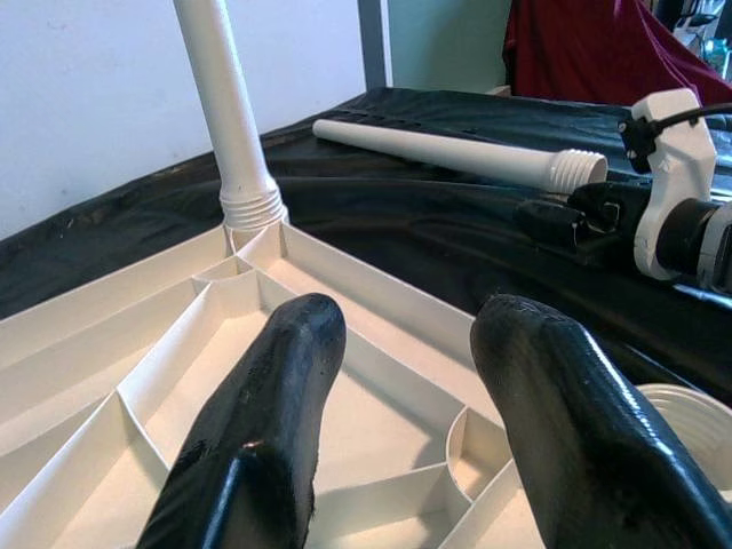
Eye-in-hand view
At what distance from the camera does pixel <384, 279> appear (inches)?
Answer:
~12.0 in
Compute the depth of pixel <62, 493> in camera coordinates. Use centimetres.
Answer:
~20.5 cm
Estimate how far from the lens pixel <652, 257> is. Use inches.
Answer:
~11.7 in
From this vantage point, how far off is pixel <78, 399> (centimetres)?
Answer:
~26.4 cm
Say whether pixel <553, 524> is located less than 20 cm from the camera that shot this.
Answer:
yes
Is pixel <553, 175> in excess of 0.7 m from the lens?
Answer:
no
